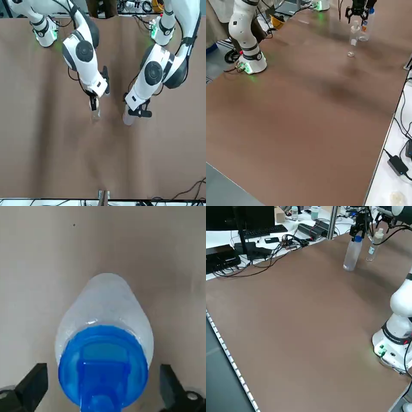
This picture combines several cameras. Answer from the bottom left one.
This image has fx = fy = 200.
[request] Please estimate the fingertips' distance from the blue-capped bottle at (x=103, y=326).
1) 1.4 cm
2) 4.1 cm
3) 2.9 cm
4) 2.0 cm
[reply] 2
